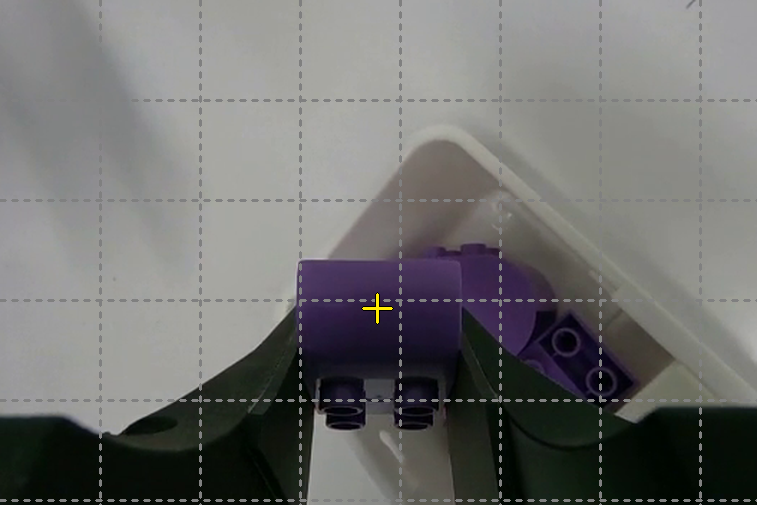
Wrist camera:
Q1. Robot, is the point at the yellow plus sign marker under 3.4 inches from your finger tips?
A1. yes

